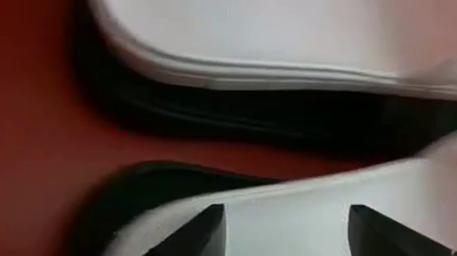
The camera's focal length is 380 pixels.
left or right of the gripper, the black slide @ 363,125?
Right, that's it.
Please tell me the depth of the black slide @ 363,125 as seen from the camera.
It's roughly 20.2 centimetres from the lens.
